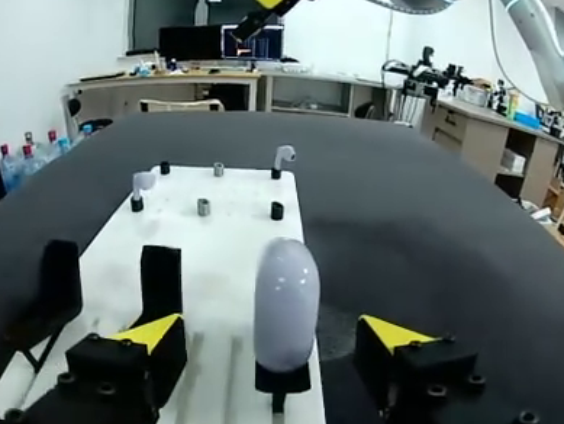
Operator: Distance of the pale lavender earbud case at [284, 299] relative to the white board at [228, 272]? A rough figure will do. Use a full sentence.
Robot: Measured in 3D, the distance from the white board at [228, 272] to the pale lavender earbud case at [284, 299] is 10 cm.
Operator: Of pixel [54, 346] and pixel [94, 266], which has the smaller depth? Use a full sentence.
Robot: Depth-wise, of pixel [54, 346] and pixel [94, 266], the nearer is pixel [54, 346].
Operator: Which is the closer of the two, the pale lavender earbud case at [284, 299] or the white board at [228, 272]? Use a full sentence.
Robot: Between the pale lavender earbud case at [284, 299] and the white board at [228, 272], the lens is nearest to the pale lavender earbud case.
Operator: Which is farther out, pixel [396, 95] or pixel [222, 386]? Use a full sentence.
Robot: For pixel [396, 95] versus pixel [222, 386], the deeper object is pixel [396, 95].
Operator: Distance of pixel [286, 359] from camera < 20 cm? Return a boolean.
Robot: True
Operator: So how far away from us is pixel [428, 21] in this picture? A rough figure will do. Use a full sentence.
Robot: Measured from the camera, pixel [428, 21] is 214 cm away.
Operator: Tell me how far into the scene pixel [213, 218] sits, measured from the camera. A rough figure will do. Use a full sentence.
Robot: The distance from the camera to pixel [213, 218] is 24 cm.
